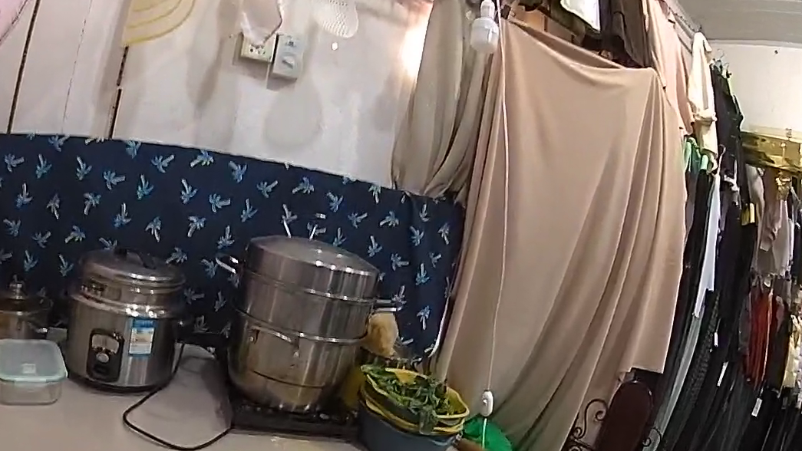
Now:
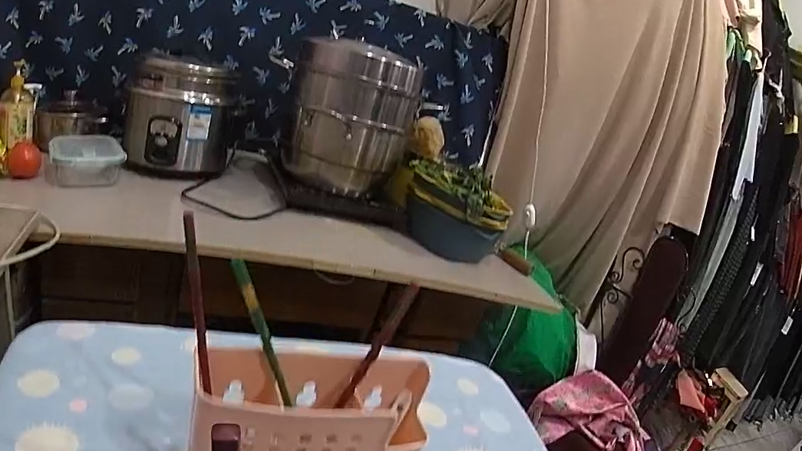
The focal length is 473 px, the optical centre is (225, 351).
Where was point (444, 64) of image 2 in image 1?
[399, 243]
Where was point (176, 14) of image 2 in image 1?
[124, 201]
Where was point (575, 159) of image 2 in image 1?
[534, 324]
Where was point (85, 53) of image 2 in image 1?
[33, 238]
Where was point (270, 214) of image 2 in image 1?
[213, 440]
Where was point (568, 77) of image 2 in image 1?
[526, 240]
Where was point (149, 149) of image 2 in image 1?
[90, 364]
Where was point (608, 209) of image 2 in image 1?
[569, 367]
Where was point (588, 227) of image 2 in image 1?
[548, 389]
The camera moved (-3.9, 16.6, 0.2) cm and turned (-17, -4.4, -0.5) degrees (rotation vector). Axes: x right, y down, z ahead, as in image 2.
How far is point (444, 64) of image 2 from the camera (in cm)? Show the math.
Same point in image 1: (399, 243)
Lens distortion: too large to triangulate
Estimated depth ≈ 101.4 cm
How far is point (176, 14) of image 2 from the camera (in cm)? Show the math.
Same point in image 1: (124, 201)
Lens distortion: too large to triangulate
Estimated depth ≈ 95.2 cm
